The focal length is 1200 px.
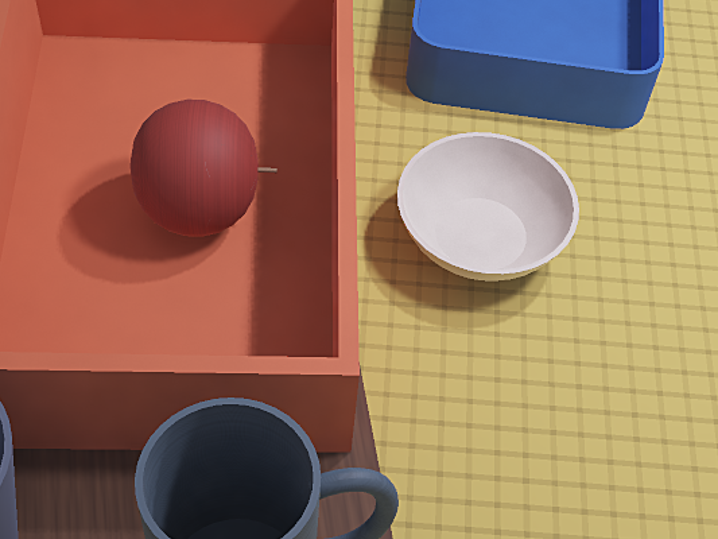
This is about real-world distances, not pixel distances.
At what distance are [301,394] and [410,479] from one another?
8.2 cm

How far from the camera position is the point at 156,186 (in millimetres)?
629

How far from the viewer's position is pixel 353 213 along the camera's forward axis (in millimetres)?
602

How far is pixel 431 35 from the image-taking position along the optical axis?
789 millimetres

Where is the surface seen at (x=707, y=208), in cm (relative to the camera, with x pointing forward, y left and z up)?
(71.9, -21.0, 3.7)

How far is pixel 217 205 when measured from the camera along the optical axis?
634mm

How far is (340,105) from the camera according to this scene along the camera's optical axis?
64.6 cm

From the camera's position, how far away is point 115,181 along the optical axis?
69.9cm

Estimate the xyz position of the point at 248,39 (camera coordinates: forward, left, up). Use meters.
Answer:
(0.771, 0.070, 0.146)

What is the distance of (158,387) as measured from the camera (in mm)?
552

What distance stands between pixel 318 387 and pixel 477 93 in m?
0.267

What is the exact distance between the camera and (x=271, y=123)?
0.733m

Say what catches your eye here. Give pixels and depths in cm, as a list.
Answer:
- tray (540, 12): 80.9 cm
- bowl (486, 205): 70.5 cm
- mug (236, 508): 56.7 cm
